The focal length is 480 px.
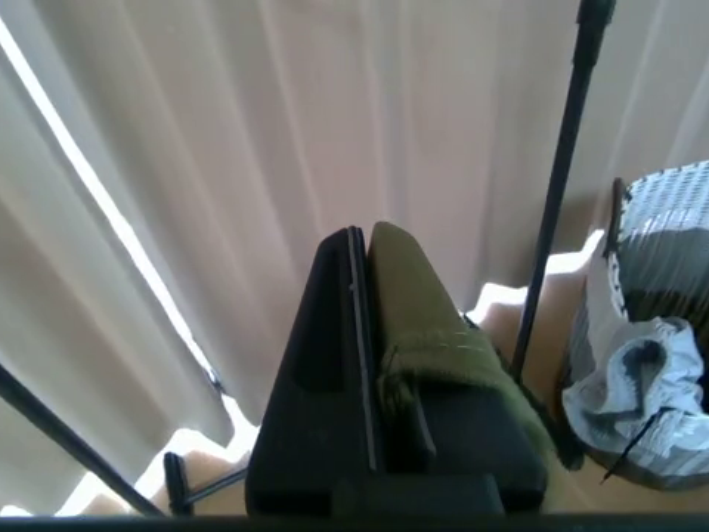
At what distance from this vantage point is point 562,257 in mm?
1232

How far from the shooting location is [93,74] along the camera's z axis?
1.670 ft

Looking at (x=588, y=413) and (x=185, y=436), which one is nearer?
(x=588, y=413)

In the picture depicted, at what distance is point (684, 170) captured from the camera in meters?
0.841

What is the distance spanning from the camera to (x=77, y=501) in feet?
3.349

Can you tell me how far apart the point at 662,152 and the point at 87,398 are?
4.271 feet

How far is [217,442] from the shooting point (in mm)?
1060

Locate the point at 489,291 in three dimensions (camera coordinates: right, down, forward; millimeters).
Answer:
(322, 62, 1176)

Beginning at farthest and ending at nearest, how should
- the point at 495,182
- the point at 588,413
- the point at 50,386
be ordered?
the point at 495,182 > the point at 50,386 > the point at 588,413

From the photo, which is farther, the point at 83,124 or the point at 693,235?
the point at 693,235

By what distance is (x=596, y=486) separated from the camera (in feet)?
3.018

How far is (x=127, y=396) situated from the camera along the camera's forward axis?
905mm

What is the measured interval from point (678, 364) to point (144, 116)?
0.692 m

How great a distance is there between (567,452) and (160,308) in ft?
2.649

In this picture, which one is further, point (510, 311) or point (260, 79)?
point (510, 311)

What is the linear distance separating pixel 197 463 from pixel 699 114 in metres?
1.345

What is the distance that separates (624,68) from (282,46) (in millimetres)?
635

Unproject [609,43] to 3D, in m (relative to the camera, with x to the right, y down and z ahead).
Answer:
(0.424, -0.372, 0.825)

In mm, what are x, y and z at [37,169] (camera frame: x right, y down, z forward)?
(-362, -111, 530)

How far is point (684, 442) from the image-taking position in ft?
2.105

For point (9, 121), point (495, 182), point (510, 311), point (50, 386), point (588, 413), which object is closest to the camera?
point (9, 121)

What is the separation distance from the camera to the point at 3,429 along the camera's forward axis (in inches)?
31.60

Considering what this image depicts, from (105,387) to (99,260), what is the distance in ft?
1.081
